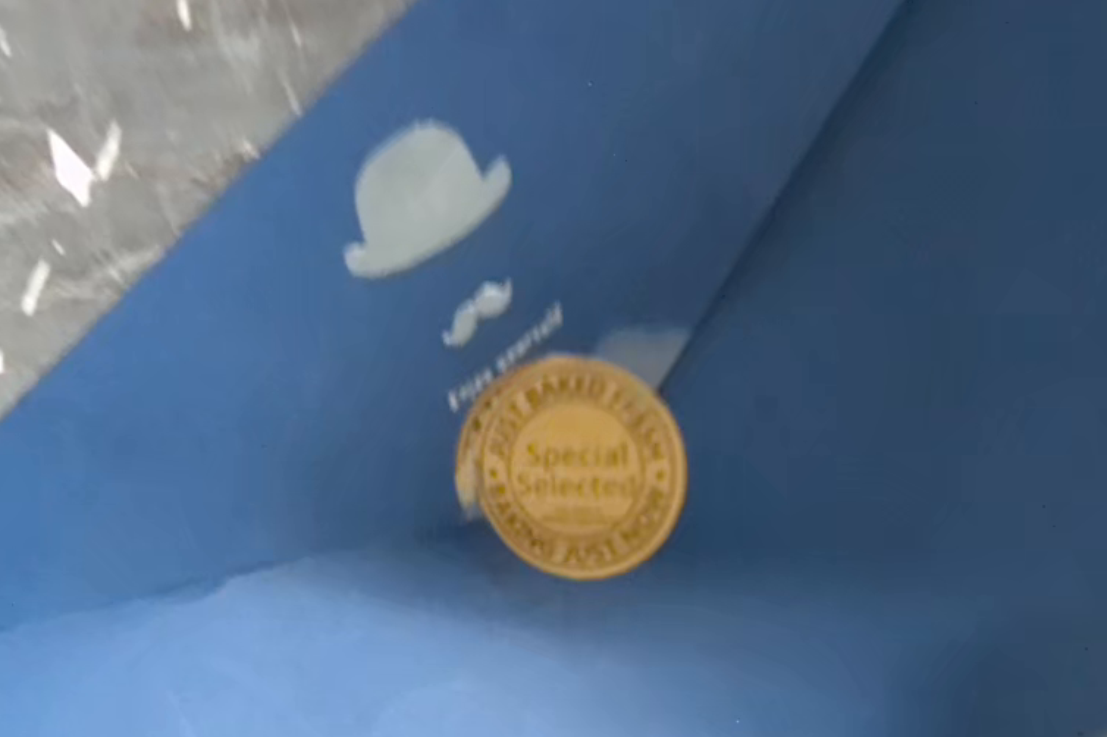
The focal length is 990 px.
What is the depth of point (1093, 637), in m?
0.105
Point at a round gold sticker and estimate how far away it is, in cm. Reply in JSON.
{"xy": [573, 464], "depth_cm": 12.0}
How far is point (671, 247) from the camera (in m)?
0.112
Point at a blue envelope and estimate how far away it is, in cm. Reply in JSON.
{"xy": [1035, 326], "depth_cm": 10.2}
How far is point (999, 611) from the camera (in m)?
0.107
